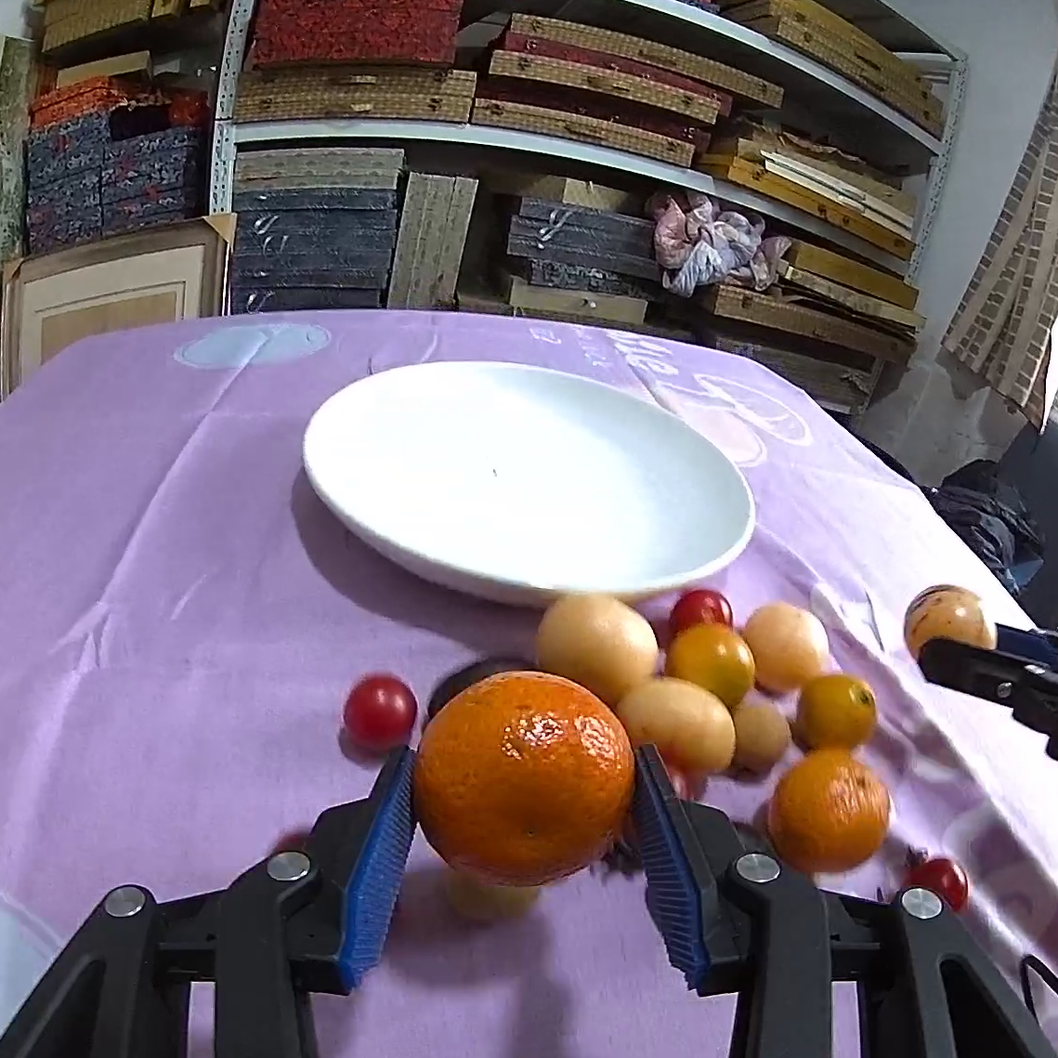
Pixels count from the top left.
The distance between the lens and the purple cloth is 0.189 m.
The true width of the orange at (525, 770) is 0.043 m.
